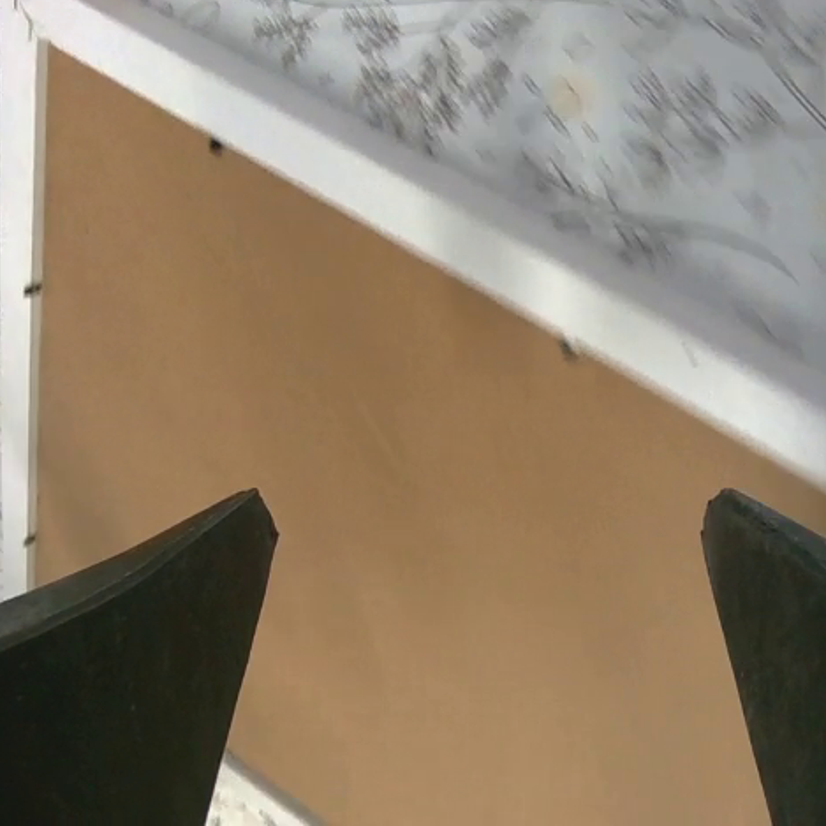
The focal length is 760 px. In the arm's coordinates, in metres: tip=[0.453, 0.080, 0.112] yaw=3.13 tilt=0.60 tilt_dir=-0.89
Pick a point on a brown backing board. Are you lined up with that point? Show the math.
Brown backing board: pixel (490, 680)
Spot straight below the gripper: (603, 366)
Offset right in the image ≈ -0.036 m
Offset up in the image ≈ -0.131 m
Image right, in the arm's axes = (cos(yaw), sin(yaw)) = (cos(3.13), sin(3.13)) = (-1.000, 0.012)
Image up, in the arm's axes = (-sin(yaw), cos(yaw)) = (-0.012, -1.000)
Move = offset right * image right + offset up * image up = -0.036 * (-1.000, 0.012) + (-0.131) * (-0.012, -1.000) = (0.038, 0.131) m
New position = tip + move = (0.453, 0.080) + (0.038, 0.131) = (0.491, 0.211) m
Length of the move = sqrt(0.038^2 + 0.131^2) = 0.136 m
Lined up (within 0.02 m)? 0.136 >= 0.02, so no
